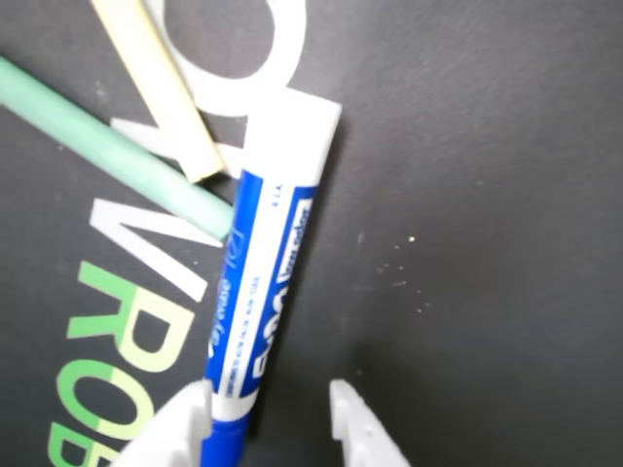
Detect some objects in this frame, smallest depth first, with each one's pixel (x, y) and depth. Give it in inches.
- blue dry erase marker: [288, 139]; 2.6 in
- yellow chalk stick: [128, 24]; 2.9 in
- green chalk stick: [21, 93]; 3.1 in

